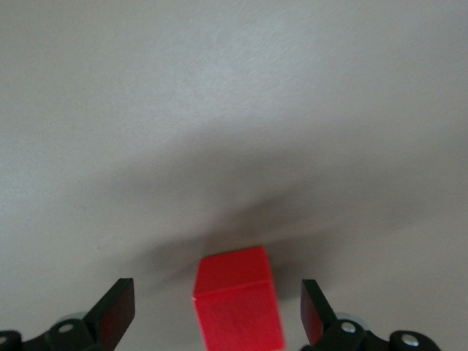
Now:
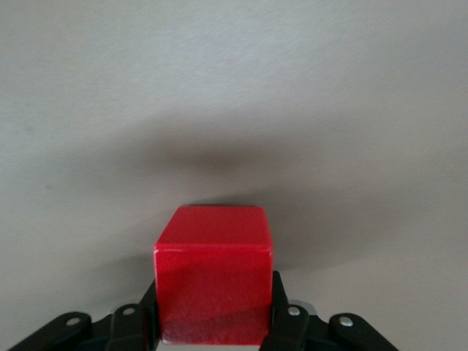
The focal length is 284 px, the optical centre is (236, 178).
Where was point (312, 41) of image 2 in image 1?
[284, 123]
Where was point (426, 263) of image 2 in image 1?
[405, 283]
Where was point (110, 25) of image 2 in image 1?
[136, 131]
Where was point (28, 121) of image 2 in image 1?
[82, 203]
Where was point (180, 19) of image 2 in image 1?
[185, 120]
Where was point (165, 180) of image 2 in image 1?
[184, 235]
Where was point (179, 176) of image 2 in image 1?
[194, 232]
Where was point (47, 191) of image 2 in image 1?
[98, 251]
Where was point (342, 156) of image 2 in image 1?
[320, 204]
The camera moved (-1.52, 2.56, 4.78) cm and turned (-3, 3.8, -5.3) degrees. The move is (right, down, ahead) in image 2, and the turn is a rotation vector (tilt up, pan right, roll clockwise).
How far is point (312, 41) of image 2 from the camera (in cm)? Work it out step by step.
In image 1: (284, 123)
Lens distortion: small
With the camera's turn undone = (284, 123) rotated by (3, -3.8, 5.3) degrees = (271, 112)
Disparity in y = 112 − 41 = 71 px
Pixels from centre = 112 − 178 = -66 px
Depth = (focal length × move down − pixels from centre × move ahead) / disparity = (284 × 2.56 − (-66) × 4.78) / 71 = (727.04 − (-315.48)) / 71 = 1042.52 / 71 = 14.7 cm
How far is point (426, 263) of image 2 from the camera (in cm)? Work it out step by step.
In image 1: (405, 283)
Lens distortion: small
With the camera's turn undone = (405, 283) rotated by (3, -3.8, 5.3) degrees = (369, 277)
Disparity in x = 369 − 426 = -57 px
Pixels from centre = 369 − 236 = 133 px
Depth = (focal length × move right − pixels from centre × move ahead) / disparity = (284 × (-1.52) − 133 × 4.78) / (-57) = (-431.68 − 635.74) / (-57) = -1067.42 / (-57) = 18.7 cm
